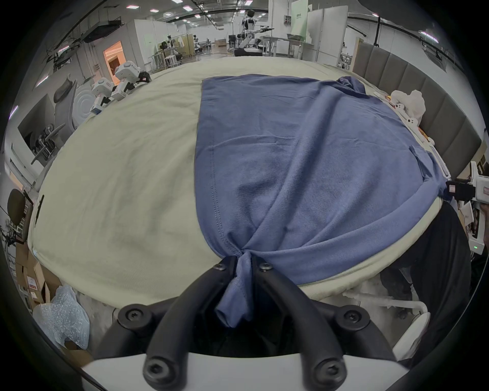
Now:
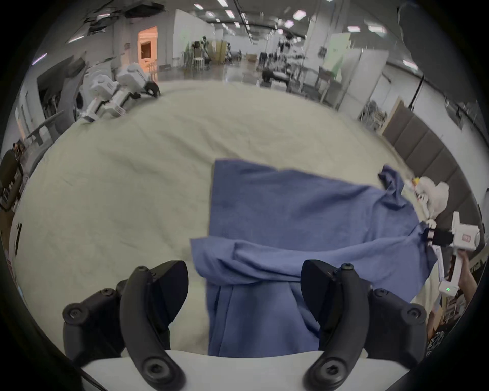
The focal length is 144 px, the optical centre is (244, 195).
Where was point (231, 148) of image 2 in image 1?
[211, 79]
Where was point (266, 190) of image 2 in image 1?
[234, 83]
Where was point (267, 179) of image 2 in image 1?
[234, 81]
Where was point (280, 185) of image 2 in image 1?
[242, 81]
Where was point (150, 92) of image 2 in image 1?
[144, 79]
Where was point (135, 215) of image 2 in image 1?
[158, 108]
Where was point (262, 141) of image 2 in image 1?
[231, 74]
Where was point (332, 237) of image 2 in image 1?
[282, 93]
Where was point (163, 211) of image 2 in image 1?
[176, 101]
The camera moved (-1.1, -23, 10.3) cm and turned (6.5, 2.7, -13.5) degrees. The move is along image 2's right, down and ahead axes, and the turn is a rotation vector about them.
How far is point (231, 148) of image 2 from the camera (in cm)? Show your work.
Same point in image 1: (211, 79)
Lens distortion: too large to triangulate
Depth ≈ 25.7 cm
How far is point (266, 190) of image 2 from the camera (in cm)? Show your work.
Same point in image 1: (234, 83)
Lens distortion: too large to triangulate
Depth ≈ 20.6 cm
